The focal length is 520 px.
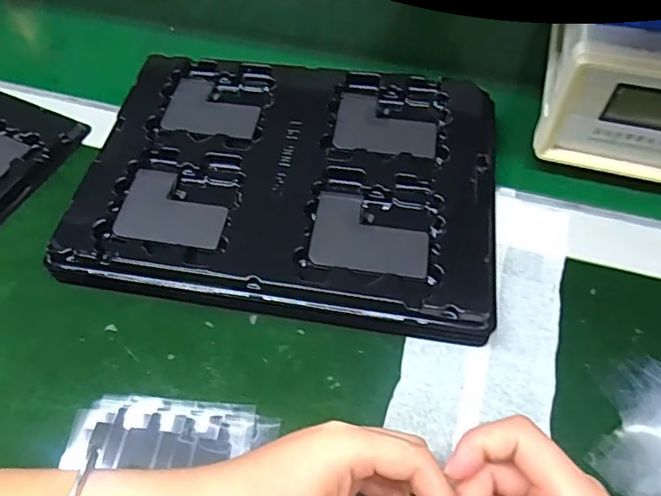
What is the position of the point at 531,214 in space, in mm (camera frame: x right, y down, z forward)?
(146, -25, 388)

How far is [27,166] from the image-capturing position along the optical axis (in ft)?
1.34

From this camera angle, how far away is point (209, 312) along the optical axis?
0.34 metres

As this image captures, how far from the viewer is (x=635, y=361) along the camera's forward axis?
328 millimetres

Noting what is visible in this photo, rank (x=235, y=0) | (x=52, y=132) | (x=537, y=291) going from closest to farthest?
(x=537, y=291), (x=52, y=132), (x=235, y=0)

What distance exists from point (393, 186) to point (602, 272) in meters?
0.15

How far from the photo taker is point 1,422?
0.30 m

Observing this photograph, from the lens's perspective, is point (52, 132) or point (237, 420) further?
point (52, 132)

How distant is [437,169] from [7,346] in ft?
1.03

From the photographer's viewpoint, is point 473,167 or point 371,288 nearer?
point 371,288

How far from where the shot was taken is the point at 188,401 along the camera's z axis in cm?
31.0

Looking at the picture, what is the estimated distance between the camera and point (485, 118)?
1.303 ft

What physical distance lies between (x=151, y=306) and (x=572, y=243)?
0.965 ft

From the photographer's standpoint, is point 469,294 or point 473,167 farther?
point 473,167

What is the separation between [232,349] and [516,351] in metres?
0.18

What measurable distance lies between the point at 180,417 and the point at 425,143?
25.4cm

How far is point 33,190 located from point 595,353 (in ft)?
1.38

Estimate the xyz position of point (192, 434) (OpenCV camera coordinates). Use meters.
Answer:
(-0.081, 0.109, 0.298)

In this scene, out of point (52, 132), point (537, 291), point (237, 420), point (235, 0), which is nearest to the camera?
point (237, 420)

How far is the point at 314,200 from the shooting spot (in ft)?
1.17

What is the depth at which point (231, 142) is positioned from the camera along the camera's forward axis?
38.9 cm

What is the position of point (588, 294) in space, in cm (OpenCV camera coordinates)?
(16.9, 3.0, 35.3)

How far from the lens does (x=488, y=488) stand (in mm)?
241
